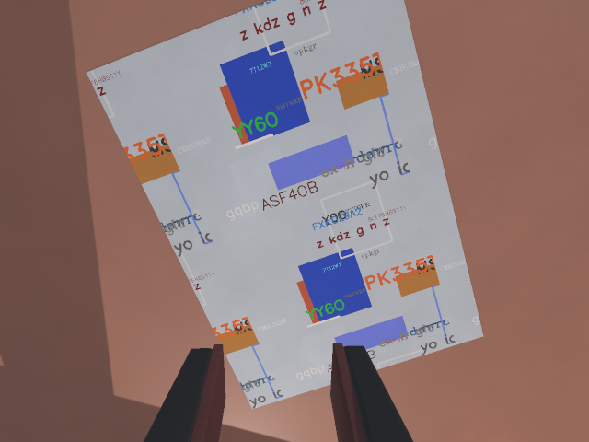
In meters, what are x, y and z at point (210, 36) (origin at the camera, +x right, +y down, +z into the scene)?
(-0.054, -0.119, 0.259)

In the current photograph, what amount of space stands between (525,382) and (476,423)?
5.9 cm

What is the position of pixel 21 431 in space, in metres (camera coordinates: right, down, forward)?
(-0.241, 0.186, 0.353)

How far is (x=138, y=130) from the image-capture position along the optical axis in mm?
275

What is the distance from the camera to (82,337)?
1.068 ft

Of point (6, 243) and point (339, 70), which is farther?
point (6, 243)

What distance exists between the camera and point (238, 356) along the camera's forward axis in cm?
33.6

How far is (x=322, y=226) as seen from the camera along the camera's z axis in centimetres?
30.2

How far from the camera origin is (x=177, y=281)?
0.313 metres

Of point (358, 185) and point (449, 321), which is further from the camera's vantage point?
point (449, 321)

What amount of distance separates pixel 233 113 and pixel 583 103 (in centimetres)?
24.5

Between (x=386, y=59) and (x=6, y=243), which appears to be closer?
(x=386, y=59)

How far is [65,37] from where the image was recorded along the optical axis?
0.840ft

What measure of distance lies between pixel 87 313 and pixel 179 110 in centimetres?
17.9

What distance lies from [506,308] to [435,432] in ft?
0.451

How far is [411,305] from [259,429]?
0.588 feet

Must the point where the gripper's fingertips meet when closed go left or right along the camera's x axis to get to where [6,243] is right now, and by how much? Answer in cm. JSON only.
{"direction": "left", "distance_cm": 21.1}

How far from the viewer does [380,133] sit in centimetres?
28.2

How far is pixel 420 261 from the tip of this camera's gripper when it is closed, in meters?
0.253

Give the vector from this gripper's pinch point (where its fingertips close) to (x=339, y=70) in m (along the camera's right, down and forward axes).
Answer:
(0.033, -0.132, 0.185)

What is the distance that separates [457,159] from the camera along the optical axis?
0.952 feet

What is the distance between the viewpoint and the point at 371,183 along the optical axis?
0.962 feet

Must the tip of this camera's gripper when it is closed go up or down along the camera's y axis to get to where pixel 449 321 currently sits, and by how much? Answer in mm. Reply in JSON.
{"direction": "down", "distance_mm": 53}

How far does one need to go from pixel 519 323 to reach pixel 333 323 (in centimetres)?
15.7

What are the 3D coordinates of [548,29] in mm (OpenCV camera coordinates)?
(169, -127, 265)
